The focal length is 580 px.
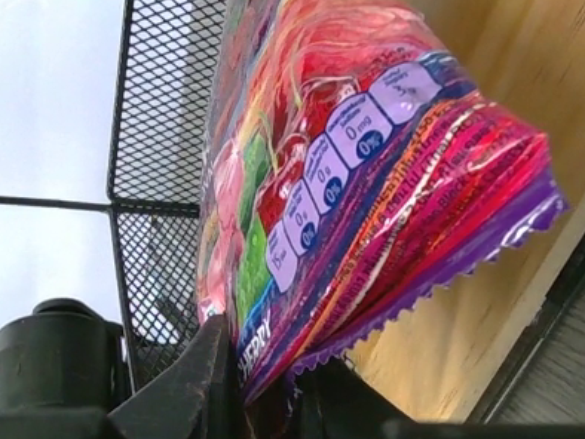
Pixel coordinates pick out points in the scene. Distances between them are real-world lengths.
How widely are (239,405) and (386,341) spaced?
0.10 meters

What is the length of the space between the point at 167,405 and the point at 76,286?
59.6 centimetres

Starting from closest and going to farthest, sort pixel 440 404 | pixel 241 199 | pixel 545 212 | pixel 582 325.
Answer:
pixel 545 212, pixel 241 199, pixel 582 325, pixel 440 404

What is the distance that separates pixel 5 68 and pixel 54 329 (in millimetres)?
326

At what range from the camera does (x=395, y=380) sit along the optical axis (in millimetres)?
187

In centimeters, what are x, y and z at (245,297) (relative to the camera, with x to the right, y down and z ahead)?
(-0.9, 1.5, 10.7)

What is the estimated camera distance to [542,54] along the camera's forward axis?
0.14 meters

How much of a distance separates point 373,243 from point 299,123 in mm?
27

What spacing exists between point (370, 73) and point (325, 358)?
44 millimetres

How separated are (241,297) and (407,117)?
0.158 ft

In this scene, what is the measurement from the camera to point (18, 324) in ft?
1.02

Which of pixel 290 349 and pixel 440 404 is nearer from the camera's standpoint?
pixel 290 349

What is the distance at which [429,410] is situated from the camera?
0.17 metres

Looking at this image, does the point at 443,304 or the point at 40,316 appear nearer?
the point at 443,304

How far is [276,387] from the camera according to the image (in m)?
0.10

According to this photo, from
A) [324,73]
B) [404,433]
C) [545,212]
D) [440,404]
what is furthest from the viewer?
[440,404]

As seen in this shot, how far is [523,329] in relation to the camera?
5.86 inches

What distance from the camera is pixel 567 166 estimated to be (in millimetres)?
134

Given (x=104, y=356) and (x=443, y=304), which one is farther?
(x=104, y=356)

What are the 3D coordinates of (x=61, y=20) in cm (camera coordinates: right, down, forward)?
(-21.0, -18.0, 53.6)

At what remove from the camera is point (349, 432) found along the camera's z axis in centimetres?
7.6

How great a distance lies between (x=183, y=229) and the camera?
0.27m

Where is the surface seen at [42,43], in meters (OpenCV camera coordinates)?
(-0.228, -0.159, 0.536)
